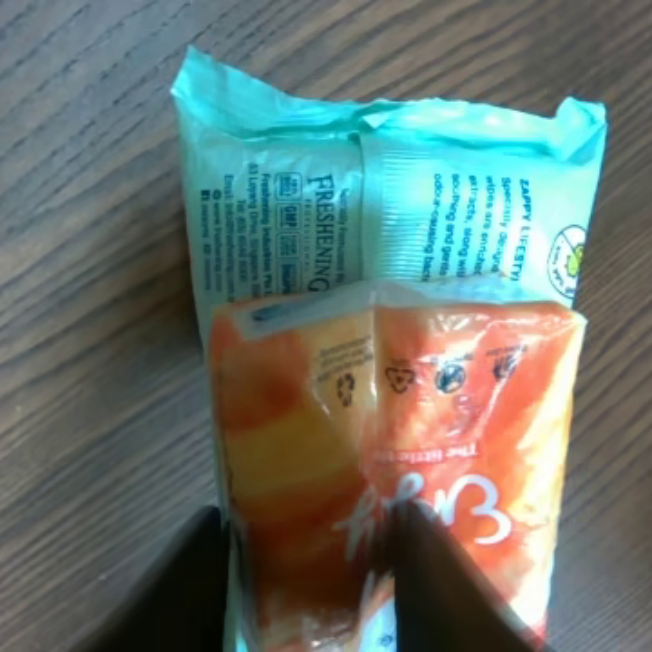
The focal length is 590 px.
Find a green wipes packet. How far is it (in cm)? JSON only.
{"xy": [383, 189], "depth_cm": 9.7}
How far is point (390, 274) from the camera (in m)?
0.100
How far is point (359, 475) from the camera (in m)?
0.084
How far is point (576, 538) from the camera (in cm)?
26.5
